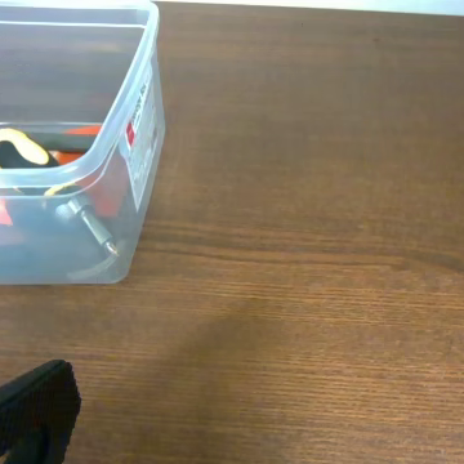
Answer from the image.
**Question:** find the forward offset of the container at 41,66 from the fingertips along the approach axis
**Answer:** 26.1 centimeters

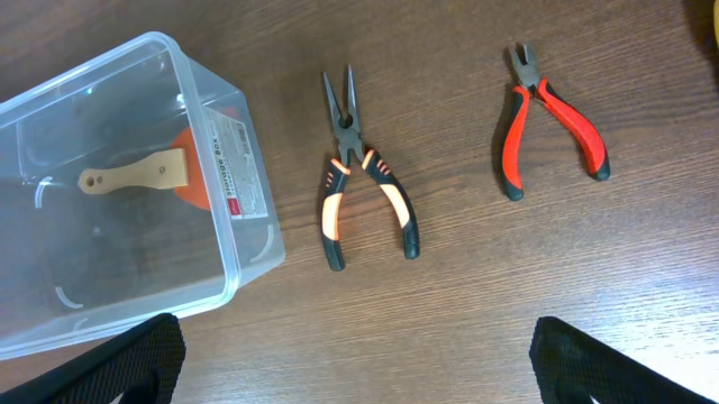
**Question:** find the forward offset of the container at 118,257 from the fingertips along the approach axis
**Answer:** 24.1 centimeters

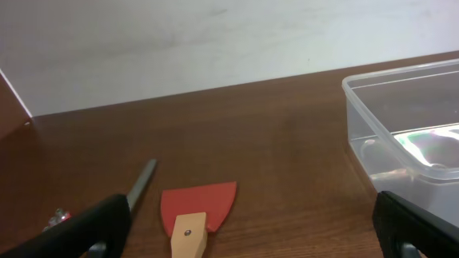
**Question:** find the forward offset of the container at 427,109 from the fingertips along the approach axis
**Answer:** 24.9 centimeters

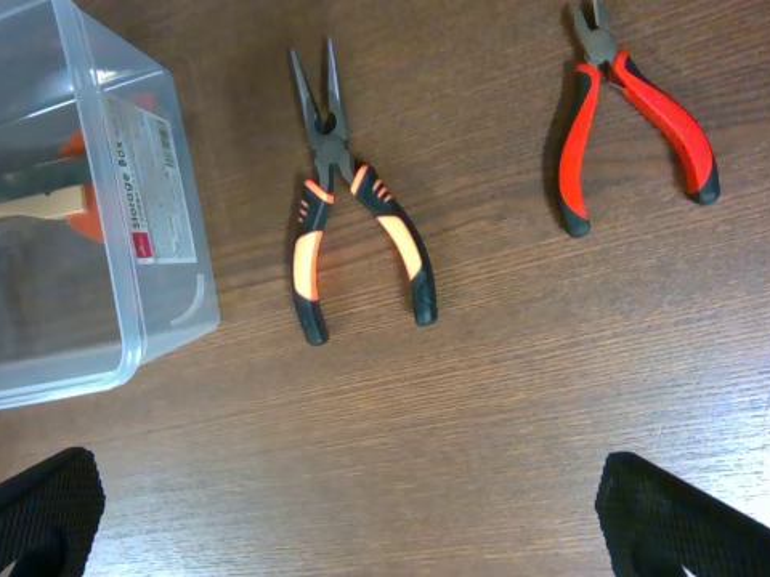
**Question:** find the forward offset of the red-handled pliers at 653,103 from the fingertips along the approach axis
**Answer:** 18.4 centimeters

